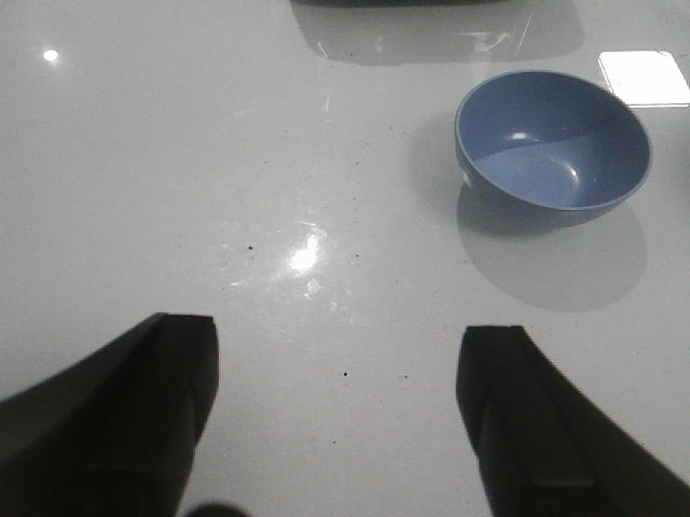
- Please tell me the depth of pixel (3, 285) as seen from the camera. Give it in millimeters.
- 372 millimeters.
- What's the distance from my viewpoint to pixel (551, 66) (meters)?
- 0.499 meters.
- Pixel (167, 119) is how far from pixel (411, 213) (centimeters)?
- 23.0 centimeters.
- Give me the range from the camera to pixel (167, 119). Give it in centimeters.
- 46.4 centimeters.
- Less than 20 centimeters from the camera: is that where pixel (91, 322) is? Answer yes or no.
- No.
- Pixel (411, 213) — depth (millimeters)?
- 405 millimeters.
